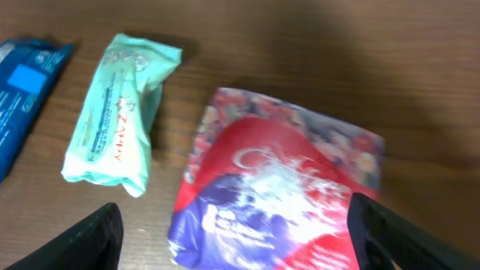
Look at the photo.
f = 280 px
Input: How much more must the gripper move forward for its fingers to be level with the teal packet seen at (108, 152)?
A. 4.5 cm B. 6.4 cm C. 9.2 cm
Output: C.
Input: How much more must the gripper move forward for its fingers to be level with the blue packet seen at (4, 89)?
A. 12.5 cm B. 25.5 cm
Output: A.
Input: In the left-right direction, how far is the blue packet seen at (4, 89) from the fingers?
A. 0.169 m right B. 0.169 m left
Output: B.
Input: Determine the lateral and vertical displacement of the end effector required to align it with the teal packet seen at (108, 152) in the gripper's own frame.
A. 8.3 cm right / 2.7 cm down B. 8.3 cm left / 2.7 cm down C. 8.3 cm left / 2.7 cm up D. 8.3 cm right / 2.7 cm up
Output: B.
